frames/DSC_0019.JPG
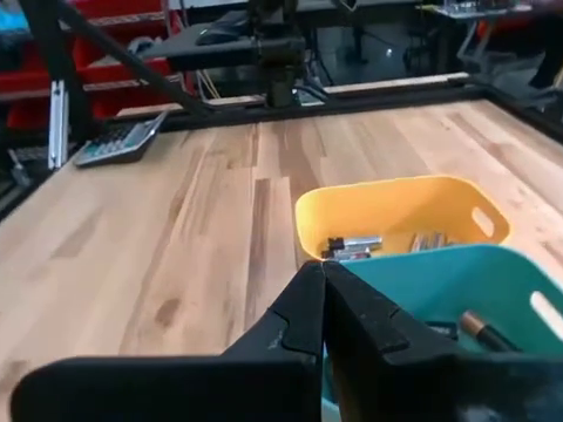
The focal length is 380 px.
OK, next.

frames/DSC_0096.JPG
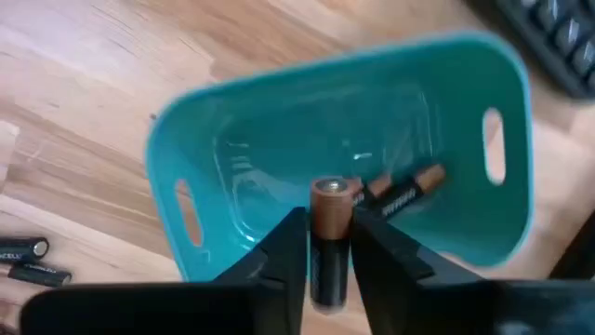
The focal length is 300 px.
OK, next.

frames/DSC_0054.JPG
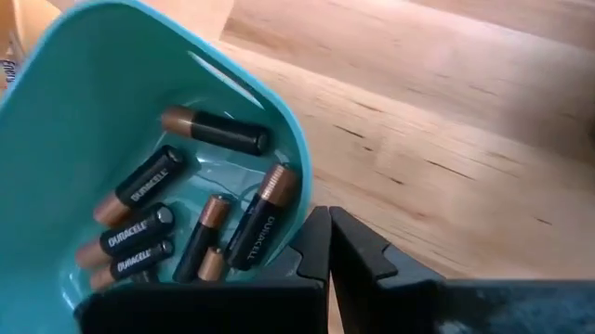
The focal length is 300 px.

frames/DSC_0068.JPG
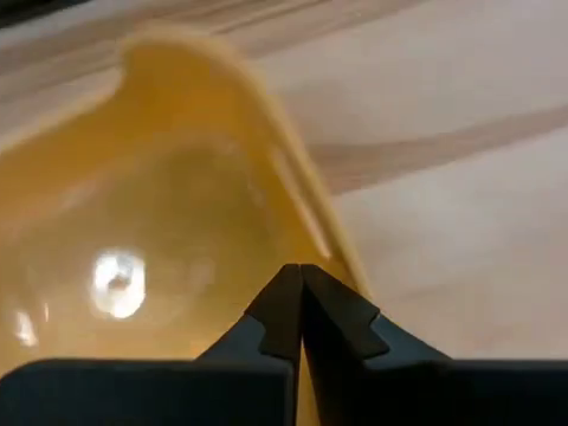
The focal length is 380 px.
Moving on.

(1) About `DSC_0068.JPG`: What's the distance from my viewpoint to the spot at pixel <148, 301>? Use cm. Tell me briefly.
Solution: Approximately 14.1 centimeters.
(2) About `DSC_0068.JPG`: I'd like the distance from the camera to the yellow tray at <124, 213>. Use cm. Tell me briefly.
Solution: Roughly 13.9 centimeters.
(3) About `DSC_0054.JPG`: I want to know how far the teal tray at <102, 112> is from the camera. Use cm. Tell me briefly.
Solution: Maybe 13.8 centimeters.
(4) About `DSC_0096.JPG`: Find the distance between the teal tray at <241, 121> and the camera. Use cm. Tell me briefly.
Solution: 17.2 centimeters.
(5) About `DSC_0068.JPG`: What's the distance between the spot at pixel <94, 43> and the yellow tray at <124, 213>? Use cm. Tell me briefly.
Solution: Best guess: 6.2 centimeters.
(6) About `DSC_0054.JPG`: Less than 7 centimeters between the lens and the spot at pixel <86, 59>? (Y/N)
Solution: N
